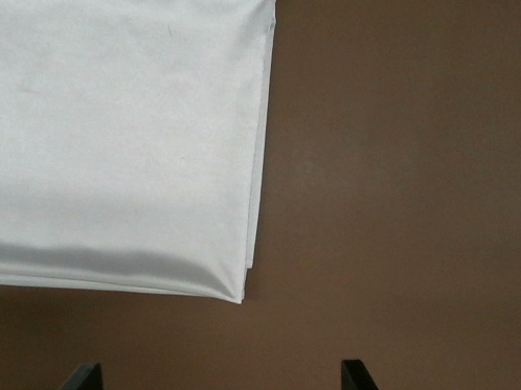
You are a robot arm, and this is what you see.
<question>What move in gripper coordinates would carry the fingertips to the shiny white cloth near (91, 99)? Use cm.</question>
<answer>left by 16.1 centimetres, up by 15.7 centimetres, forward by 30.0 centimetres</answer>
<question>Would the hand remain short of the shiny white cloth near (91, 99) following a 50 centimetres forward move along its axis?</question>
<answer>nope</answer>
